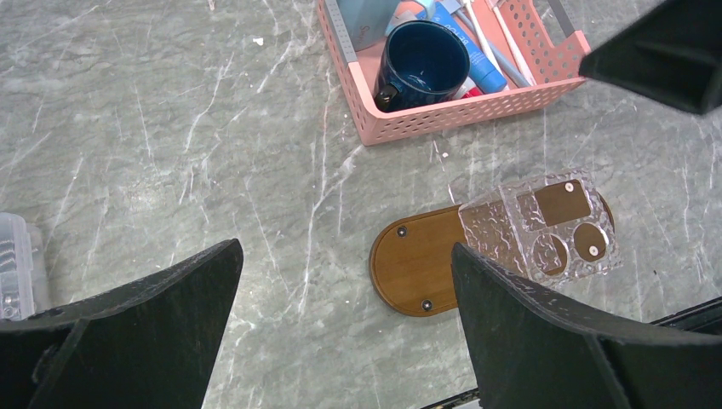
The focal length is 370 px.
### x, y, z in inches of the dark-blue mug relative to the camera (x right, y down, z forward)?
(2.9, -6.7, 16.5)

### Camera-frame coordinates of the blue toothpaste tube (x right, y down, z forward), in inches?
(6.2, -6.4, 18.0)

